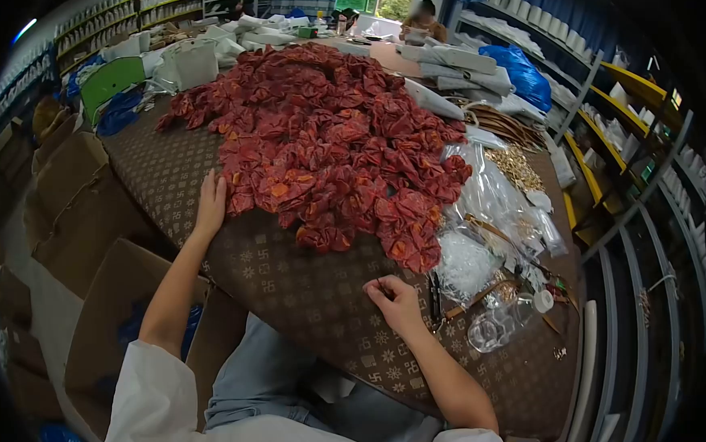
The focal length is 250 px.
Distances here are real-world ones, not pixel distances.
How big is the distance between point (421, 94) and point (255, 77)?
1.877 ft

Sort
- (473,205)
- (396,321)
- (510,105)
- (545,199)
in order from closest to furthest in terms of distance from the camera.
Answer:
1. (396,321)
2. (473,205)
3. (545,199)
4. (510,105)

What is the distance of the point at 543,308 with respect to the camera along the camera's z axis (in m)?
0.25

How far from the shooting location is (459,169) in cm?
59.3

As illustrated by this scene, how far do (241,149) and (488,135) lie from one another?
2.887 feet

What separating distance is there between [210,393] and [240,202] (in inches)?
17.28

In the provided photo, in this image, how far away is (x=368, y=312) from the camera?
15.83 inches

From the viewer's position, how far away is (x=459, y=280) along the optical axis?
1.463ft

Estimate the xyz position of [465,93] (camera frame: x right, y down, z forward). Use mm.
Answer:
(621, -703, 1128)

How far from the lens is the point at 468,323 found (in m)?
0.41

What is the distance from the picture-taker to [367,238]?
0.49 meters

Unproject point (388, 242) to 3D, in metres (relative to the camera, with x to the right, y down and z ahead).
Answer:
(0.067, 0.041, 0.463)

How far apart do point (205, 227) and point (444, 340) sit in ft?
1.54

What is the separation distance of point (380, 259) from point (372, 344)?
0.17 m

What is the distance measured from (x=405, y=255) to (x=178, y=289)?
1.273 ft

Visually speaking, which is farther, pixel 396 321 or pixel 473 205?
pixel 473 205

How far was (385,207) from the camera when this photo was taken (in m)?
0.45

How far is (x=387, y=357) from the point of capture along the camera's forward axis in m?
0.36

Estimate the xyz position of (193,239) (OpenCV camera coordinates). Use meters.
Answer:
(-0.273, 0.030, 0.361)

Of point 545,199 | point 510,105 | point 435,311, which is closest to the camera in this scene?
point 435,311

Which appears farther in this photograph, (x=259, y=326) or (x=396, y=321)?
(x=259, y=326)

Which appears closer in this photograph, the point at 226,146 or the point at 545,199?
the point at 226,146

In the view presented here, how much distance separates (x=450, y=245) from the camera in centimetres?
47.9
